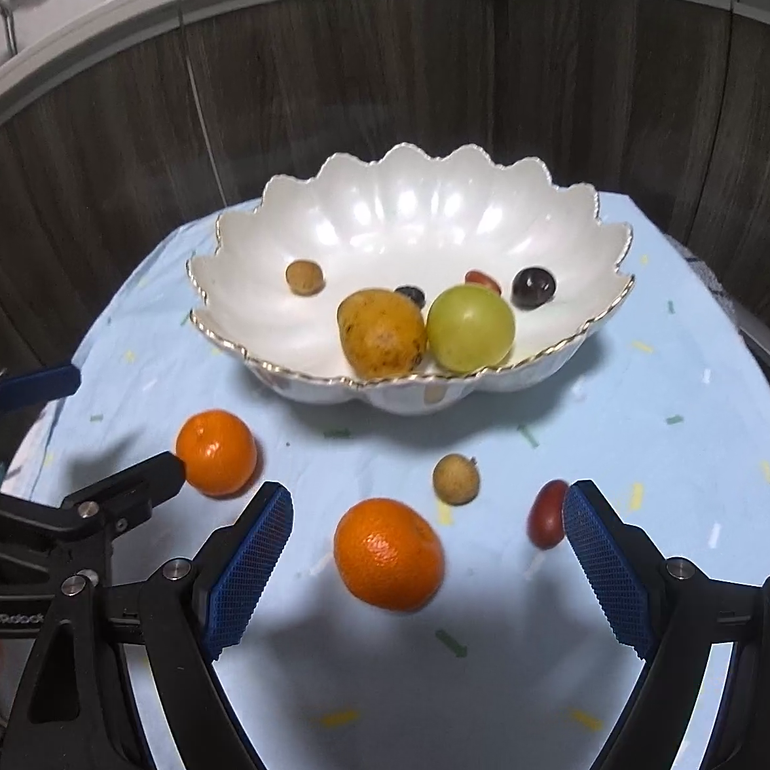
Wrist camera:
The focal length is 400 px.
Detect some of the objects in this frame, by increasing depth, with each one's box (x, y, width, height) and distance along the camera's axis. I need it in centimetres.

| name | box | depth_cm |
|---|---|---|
| small brown longan | [432, 454, 48, 51] | 17.6 |
| green round fruit | [427, 284, 88, 89] | 20.1 |
| yellow brown fruit | [337, 289, 90, 90] | 20.3 |
| dark purple grape | [511, 266, 46, 44] | 24.7 |
| small brown longan | [285, 259, 40, 37] | 27.3 |
| white scalloped bowl | [187, 144, 447, 270] | 28.4 |

